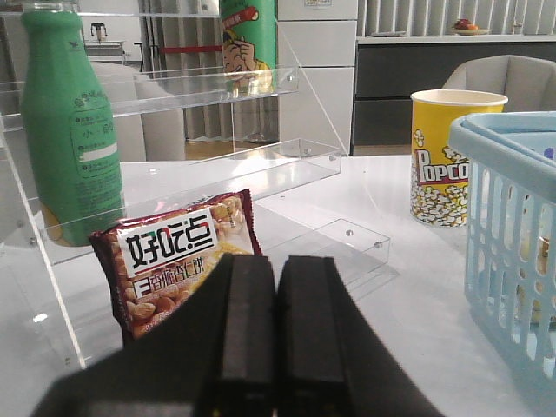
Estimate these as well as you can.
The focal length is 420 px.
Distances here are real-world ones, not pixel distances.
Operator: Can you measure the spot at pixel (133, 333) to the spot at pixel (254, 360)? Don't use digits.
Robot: twenty-eight centimetres
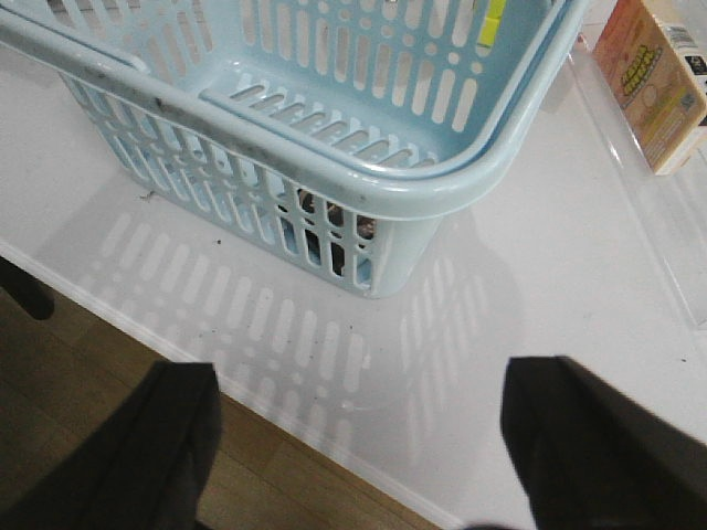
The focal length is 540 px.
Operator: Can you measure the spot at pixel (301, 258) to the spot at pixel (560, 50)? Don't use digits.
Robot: twenty-one centimetres
